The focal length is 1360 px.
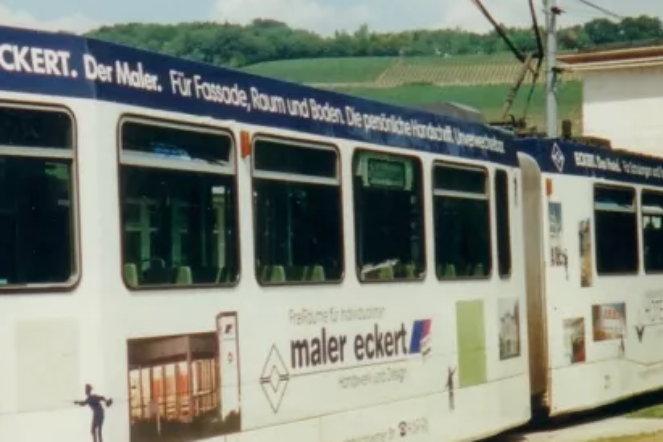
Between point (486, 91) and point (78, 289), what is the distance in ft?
199

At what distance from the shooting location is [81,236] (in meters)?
9.07

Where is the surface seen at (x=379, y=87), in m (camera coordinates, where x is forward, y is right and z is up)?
(68.87, 2.37, 6.63)

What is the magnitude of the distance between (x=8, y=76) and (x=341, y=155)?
4.37m

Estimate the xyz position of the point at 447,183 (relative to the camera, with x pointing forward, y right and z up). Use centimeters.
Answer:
(1461, 122, 40)

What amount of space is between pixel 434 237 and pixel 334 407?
275 cm

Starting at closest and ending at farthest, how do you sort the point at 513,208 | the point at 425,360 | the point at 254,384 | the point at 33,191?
1. the point at 33,191
2. the point at 254,384
3. the point at 425,360
4. the point at 513,208

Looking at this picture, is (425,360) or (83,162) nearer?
(83,162)

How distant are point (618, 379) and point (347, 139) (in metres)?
7.75

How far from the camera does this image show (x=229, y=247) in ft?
35.1

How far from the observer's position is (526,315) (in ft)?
55.1

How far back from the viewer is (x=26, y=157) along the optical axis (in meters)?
8.79

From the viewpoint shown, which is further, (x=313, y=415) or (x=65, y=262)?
(x=313, y=415)

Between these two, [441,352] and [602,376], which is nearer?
[441,352]

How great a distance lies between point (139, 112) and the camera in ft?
31.9

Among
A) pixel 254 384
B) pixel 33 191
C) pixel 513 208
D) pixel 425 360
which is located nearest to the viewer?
pixel 33 191

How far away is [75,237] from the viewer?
9.05m

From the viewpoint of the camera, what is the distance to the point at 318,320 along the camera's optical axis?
1188 cm

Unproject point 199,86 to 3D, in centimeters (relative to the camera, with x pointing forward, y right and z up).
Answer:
(1055, -103, 104)

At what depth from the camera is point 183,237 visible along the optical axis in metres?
10.1

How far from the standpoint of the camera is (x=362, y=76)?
76.4 m

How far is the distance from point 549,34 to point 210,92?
18277 millimetres

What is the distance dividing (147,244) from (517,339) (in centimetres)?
767
